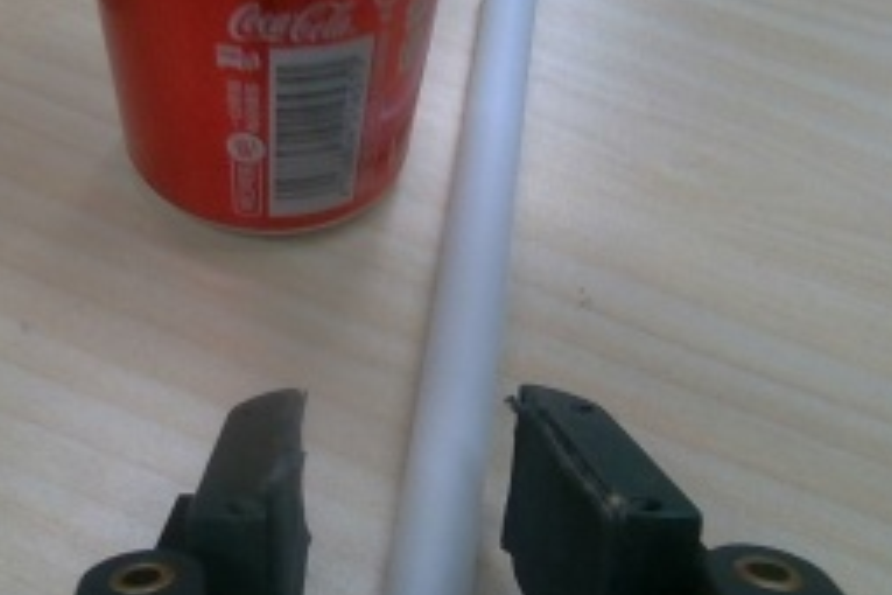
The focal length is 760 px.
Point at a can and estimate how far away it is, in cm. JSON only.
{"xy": [264, 64], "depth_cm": 11.0}
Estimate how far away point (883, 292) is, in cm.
15.4
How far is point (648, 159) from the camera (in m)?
0.167
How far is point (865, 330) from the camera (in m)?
0.149
